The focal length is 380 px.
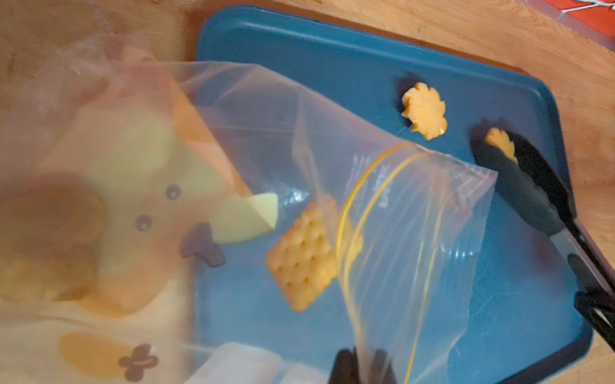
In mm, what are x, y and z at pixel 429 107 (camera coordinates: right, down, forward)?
(100, -64, 295)

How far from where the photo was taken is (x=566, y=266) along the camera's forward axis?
1.217 feet

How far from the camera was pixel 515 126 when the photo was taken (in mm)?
363

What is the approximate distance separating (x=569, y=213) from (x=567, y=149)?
0.153 m

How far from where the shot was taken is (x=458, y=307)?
0.291 metres

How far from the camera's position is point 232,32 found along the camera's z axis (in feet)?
0.797

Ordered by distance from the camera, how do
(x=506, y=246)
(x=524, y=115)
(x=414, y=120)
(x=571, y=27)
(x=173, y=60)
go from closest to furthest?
1. (x=173, y=60)
2. (x=414, y=120)
3. (x=506, y=246)
4. (x=524, y=115)
5. (x=571, y=27)

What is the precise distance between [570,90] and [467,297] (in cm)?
31.4

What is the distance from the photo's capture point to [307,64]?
26.3 cm

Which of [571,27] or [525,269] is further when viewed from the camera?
[571,27]

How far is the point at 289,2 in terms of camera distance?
0.267 metres

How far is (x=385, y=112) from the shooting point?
0.288 m

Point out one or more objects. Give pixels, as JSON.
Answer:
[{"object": "round brown cookie", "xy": [30, 241]}, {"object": "pricked square cracker", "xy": [304, 260]}]

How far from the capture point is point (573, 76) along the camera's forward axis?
1.447 ft

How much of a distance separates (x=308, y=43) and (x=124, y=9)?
0.110 m

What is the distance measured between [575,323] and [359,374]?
391 mm

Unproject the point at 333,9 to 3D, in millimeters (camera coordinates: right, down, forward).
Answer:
(21, -131, 283)

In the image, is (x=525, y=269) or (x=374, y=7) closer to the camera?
(x=374, y=7)
